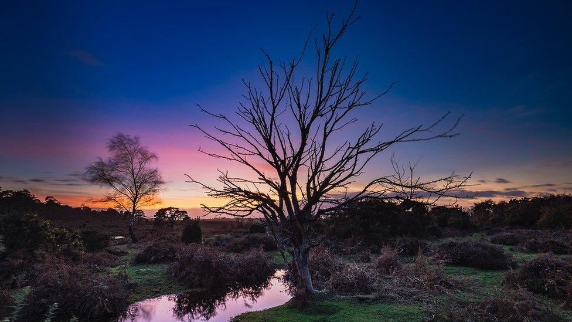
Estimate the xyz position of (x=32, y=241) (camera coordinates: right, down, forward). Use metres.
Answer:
(-9.30, 2.94, 10.46)

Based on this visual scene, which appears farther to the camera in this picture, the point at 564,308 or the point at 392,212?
the point at 392,212

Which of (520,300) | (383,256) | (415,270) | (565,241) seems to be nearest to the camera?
(520,300)

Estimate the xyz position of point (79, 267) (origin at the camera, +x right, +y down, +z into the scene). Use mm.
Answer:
(-6094, 3138, 8438)

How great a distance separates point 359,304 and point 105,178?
28476mm

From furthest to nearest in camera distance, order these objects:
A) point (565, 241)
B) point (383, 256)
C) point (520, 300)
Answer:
point (565, 241)
point (383, 256)
point (520, 300)

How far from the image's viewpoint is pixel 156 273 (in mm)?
11297

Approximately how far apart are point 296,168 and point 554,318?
577cm

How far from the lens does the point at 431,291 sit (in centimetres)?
712

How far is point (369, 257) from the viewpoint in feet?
42.7

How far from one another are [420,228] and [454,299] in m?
11.8

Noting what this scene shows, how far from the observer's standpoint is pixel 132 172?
2814 cm

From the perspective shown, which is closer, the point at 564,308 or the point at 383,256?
the point at 564,308

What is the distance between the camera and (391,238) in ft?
52.6

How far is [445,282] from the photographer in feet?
26.5

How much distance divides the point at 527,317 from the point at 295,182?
4967 mm

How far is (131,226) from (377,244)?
885 inches

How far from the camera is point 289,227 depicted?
21.3 feet

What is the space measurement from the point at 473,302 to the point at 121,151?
29.8 m

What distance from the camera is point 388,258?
988 cm

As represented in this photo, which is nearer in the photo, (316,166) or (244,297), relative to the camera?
(316,166)

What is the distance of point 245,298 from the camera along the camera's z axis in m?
8.59

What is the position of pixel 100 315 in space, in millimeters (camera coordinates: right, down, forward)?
(-4451, 3712, 6844)
